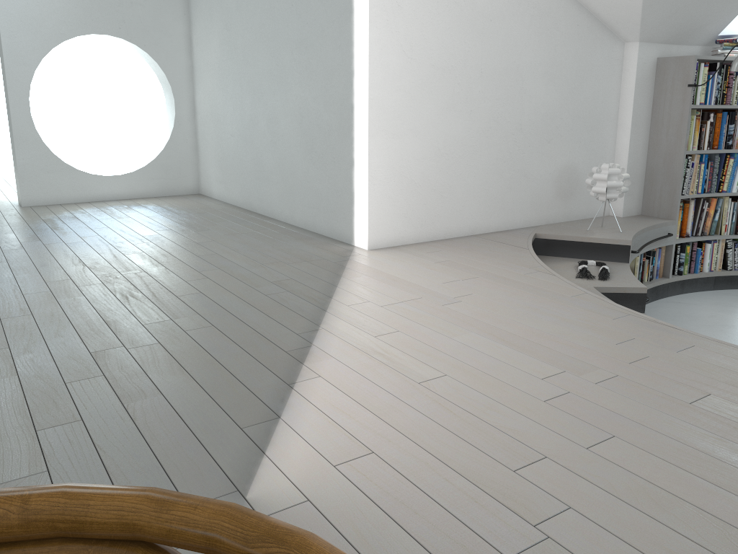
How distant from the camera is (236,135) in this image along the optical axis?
5.99 m

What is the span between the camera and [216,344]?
2632 millimetres

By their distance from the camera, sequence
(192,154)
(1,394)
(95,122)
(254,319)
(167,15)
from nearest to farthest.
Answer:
(1,394), (254,319), (167,15), (192,154), (95,122)

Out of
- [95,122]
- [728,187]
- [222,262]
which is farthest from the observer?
[95,122]

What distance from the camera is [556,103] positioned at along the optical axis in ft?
16.7

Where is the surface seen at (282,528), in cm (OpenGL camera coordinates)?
(-5, -16, -38)

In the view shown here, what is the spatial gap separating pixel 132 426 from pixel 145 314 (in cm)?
112

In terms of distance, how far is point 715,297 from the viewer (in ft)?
18.6

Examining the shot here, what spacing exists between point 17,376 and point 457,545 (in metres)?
1.73

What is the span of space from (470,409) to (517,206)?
324cm

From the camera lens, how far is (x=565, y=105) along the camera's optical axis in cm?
515

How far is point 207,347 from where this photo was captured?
2599 millimetres

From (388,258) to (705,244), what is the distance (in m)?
3.39

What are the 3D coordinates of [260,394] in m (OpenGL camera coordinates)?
(-0.37, -0.47, -2.18)

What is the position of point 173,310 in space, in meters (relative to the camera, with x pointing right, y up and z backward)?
(-0.94, -0.25, -3.06)

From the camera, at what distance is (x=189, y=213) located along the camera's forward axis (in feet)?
18.9

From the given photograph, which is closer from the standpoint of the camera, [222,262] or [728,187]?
[222,262]

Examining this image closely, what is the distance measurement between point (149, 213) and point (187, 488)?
14.8 ft

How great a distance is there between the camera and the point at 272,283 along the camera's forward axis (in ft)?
11.6

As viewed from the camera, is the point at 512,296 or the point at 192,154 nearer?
the point at 512,296

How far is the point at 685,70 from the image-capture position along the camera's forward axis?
5.28 m

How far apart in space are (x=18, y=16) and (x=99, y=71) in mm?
4250

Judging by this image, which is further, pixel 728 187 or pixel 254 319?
pixel 728 187
